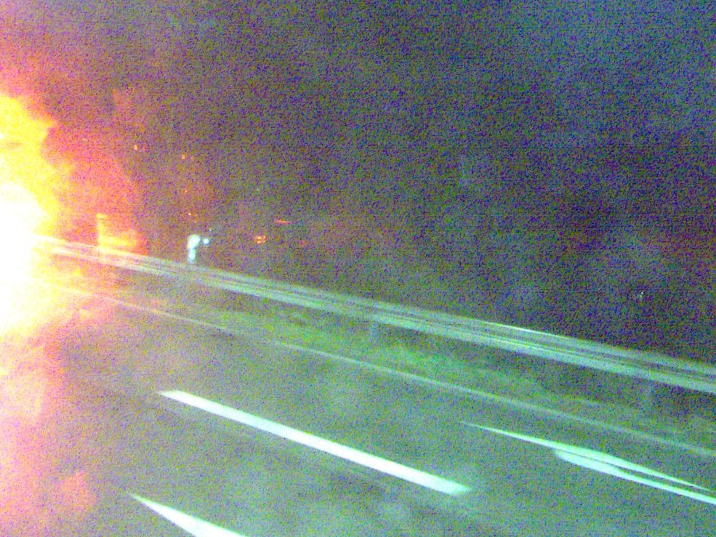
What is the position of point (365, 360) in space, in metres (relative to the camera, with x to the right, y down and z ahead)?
(0.13, 1.18, 9.69)

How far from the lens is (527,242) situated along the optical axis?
16.0 m

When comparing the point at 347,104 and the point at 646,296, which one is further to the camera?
the point at 646,296

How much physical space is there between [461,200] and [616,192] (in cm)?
1203

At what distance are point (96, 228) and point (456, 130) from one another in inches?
424

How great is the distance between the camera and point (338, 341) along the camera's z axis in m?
10.4

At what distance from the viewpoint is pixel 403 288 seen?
14.2 m

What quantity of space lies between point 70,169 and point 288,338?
14.7 meters

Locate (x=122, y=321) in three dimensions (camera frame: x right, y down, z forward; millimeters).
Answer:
(-3322, 727, 10739)

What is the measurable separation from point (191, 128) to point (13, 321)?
14.9 meters

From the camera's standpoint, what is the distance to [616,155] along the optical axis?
26318 millimetres

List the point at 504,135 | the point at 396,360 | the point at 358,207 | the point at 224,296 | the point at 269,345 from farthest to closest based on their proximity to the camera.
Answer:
1. the point at 358,207
2. the point at 504,135
3. the point at 224,296
4. the point at 269,345
5. the point at 396,360

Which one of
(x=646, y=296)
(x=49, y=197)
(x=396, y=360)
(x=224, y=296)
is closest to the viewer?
(x=396, y=360)

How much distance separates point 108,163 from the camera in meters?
20.5

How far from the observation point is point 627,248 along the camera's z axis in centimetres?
2539

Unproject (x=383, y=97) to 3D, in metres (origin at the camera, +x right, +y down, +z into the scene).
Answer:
(0.57, -3.53, 15.36)

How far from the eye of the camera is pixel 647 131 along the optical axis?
2482 centimetres

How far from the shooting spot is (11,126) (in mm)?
25729

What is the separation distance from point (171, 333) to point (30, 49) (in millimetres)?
35740

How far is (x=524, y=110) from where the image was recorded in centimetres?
1518

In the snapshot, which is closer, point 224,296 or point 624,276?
point 224,296

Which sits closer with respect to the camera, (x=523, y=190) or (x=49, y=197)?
(x=523, y=190)

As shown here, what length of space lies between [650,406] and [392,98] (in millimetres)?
8982
